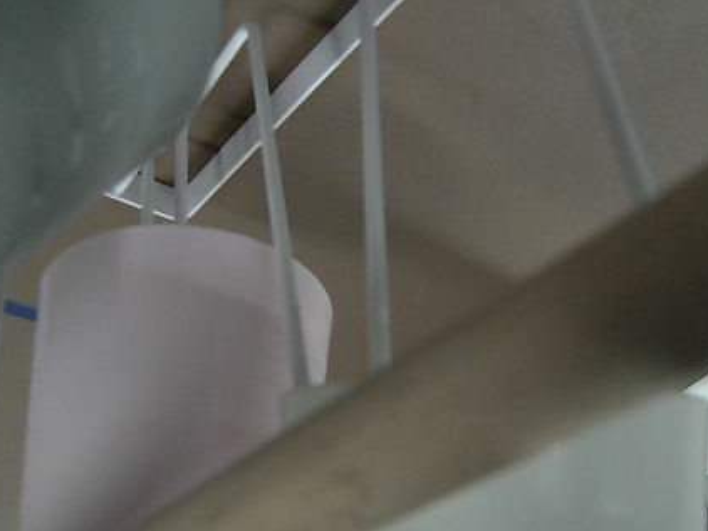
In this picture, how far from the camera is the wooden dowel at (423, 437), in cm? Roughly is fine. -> ~7 cm
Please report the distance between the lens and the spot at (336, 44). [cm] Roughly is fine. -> ~24 cm
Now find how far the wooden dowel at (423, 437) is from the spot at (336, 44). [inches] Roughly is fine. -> ~8 in
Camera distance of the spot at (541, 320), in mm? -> ~60 mm
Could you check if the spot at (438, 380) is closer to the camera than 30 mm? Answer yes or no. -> no
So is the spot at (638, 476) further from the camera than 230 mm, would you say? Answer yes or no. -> no
